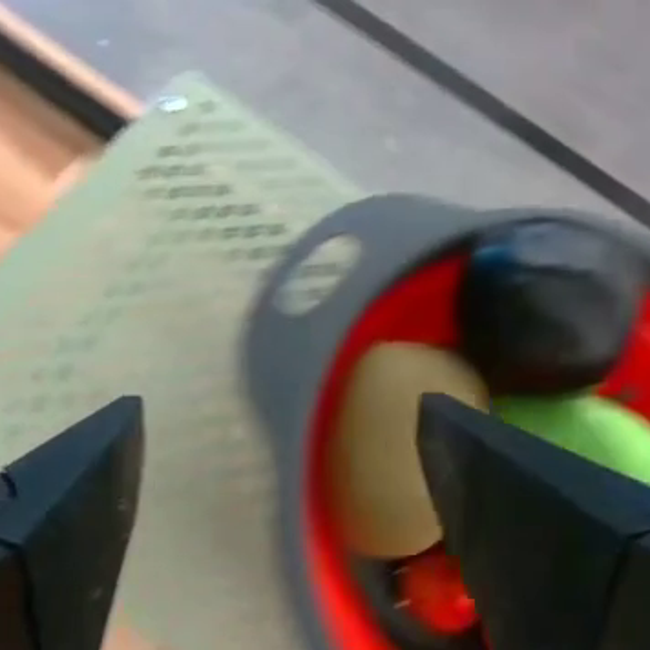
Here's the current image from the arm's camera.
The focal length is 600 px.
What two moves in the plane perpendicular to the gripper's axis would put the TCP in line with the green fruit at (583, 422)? Right 10.0 centimeters, then down 4.1 centimeters
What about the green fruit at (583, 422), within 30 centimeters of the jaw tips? Yes
